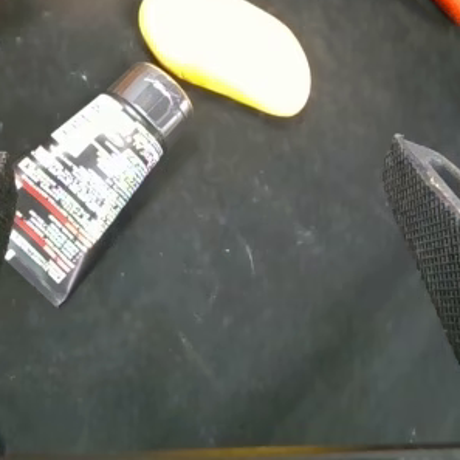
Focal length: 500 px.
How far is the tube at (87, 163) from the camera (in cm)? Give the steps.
True size ≈ 13.0 cm
Edges: (17, 268), (152, 66)
Size in pixels = √((152 − 17)² + (268 − 66)²) = 243 px
Distance from the camera = focal length × true size / size in pixels = 500 × 13.0 / 243 = 26.7 cm
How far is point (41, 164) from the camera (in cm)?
26.2
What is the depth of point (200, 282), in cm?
28.8
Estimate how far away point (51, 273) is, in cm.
25.9
